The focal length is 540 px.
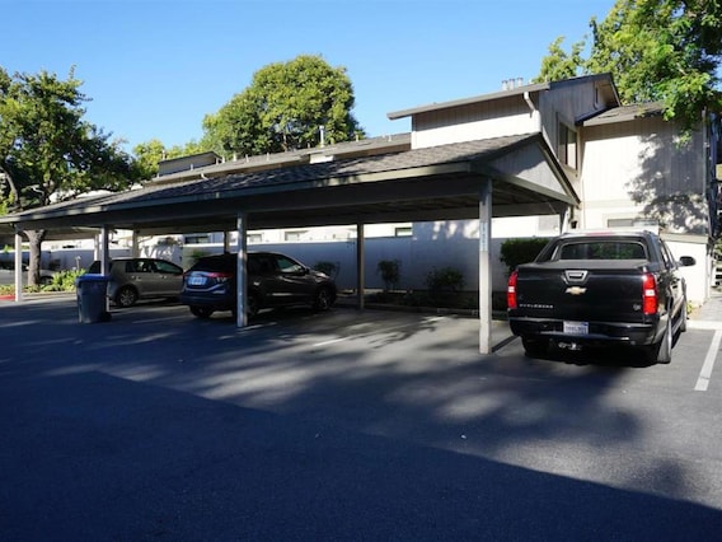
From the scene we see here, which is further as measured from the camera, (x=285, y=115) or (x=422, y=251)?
(x=285, y=115)

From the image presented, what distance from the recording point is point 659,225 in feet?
50.7

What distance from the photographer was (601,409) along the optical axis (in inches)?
225

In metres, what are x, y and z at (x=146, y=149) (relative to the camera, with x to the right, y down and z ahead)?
(-18.56, -10.54, 47.80)

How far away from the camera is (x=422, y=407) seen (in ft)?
19.4

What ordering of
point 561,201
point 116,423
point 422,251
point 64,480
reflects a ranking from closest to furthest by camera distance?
point 64,480
point 116,423
point 561,201
point 422,251

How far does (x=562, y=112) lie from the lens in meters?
16.8

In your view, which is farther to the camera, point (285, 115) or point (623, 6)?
point (285, 115)

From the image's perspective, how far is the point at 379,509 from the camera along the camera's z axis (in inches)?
140

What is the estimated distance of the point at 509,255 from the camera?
16379 mm

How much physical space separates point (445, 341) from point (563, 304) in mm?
3203

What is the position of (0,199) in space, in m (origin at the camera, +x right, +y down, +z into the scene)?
(-16.47, -3.29, 25.38)

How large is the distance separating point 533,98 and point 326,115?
29.3 metres

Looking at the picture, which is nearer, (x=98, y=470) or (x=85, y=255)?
(x=98, y=470)

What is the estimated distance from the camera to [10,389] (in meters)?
6.95

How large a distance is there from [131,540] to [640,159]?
17.4m

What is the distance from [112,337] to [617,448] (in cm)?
965

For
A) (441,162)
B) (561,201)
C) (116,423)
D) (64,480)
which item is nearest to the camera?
(64,480)

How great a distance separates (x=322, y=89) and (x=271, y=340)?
117 ft

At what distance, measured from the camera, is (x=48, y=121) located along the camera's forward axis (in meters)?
22.3

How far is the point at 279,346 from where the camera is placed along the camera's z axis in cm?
982

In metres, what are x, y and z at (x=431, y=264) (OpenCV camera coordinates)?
(2.53, -0.25, 19.42)

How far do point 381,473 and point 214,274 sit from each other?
9.89 m
